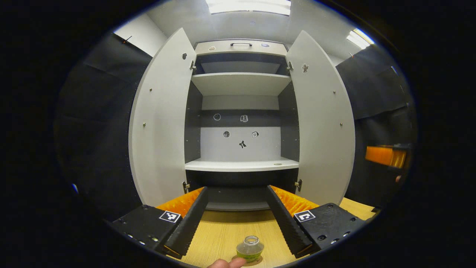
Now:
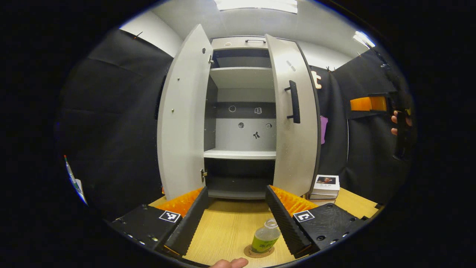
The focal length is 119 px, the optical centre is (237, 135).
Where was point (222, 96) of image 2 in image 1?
[207, 104]
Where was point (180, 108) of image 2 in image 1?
[153, 120]
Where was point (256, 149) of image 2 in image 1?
[241, 159]
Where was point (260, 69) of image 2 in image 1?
[247, 74]
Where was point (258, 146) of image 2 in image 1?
[244, 156]
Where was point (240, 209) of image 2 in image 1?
[228, 220]
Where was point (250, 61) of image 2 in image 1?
[236, 67]
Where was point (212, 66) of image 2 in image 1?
[194, 72]
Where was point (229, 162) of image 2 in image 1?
[215, 172]
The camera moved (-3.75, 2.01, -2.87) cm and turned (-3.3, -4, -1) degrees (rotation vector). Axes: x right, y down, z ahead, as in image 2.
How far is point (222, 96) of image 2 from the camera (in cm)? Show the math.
Match in image 1: (207, 104)
Lens distortion: too large to triangulate
Depth by eye ≈ 70.9 cm
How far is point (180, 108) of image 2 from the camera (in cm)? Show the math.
Match in image 1: (153, 120)
Lens distortion: too large to triangulate
Depth by eye ≈ 27.0 cm
